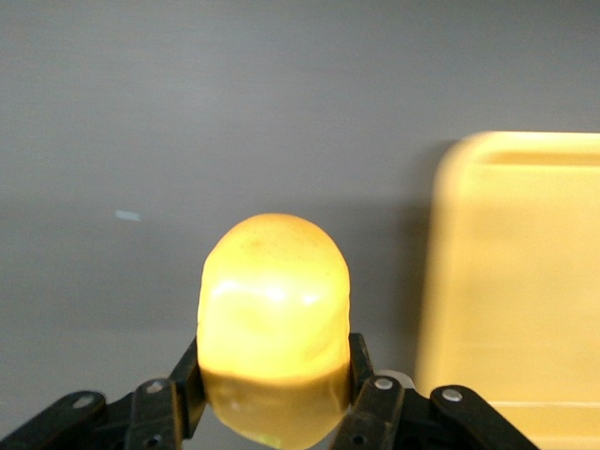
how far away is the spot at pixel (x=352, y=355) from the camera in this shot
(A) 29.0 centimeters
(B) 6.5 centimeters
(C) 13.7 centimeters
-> C
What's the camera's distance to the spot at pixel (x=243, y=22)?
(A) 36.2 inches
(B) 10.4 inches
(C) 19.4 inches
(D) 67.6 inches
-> B
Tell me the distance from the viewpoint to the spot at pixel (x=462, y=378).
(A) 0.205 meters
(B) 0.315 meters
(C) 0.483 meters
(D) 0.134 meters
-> B
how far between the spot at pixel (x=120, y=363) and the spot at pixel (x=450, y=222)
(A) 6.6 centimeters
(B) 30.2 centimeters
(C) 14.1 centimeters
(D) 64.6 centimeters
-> B
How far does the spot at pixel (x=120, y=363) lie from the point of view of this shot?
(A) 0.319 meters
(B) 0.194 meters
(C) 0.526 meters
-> A
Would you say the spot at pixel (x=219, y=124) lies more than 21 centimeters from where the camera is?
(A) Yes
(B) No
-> A
